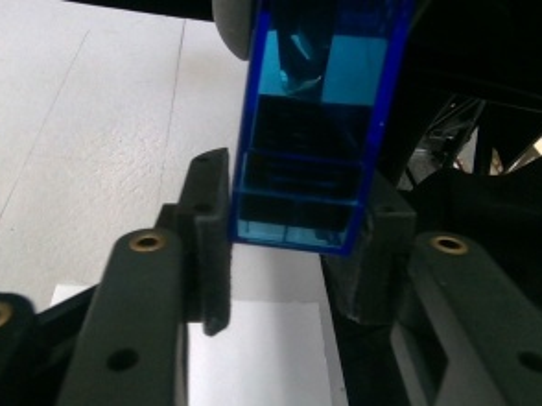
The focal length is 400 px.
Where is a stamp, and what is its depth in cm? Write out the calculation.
Position in the image: (301, 185)
Opposite edges: (244, 110), (384, 129)
Span in pixels = √((384 - 244)² + (129 - 110)²) = 141 px
Actual span ≈ 2.8 cm
Depth = focal length · actual span / span in pixels = 400 · 2.8 / 141 = 7.9 cm
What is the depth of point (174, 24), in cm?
44.0
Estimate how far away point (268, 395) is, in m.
0.20
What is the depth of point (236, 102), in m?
0.36
